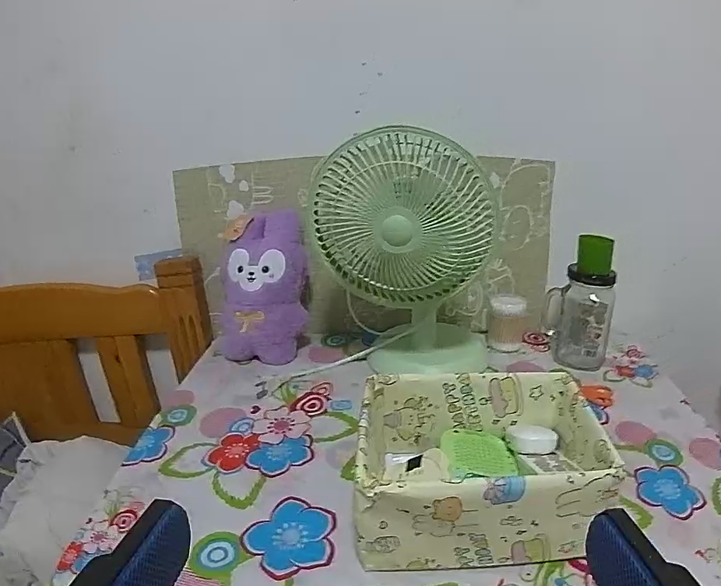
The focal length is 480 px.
**Could you figure out which of point (583, 518) and point (333, 142) is farther away?**
Point (333, 142)

**How much more remote from the camera is point (156, 342) than point (518, 47)? A rough figure will do.**
18 cm

**What's the length of the vector from point (583, 518) to point (156, 342)? A rough figure will do.**
75 cm

**What's the depth to point (303, 128)? A rough figure will do.**
70 cm

**Tell me the distance from the camera to point (424, 281). A rough figure will do.**
54 cm

**Determine whether point (386, 170) is positioned at a distance of less than 110 cm from the camera. True or false?**
True

**Report the point-to-point distance between point (518, 47) and point (303, 128). A rough figure will do.**
35 cm

